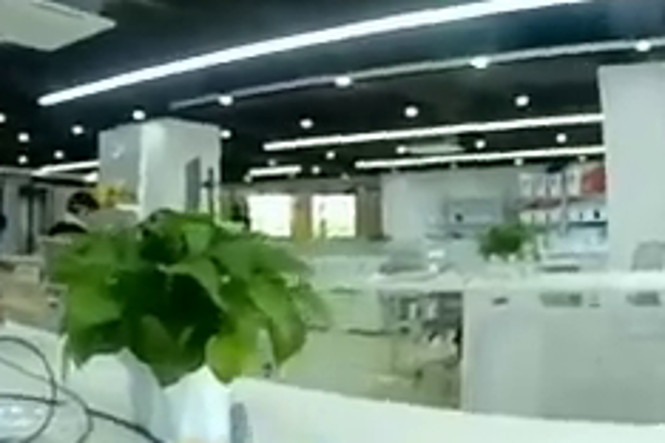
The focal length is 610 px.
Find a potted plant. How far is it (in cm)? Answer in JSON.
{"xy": [183, 296], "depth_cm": 69.6}
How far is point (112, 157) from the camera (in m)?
4.579
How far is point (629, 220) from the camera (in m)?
4.357
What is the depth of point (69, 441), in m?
0.699
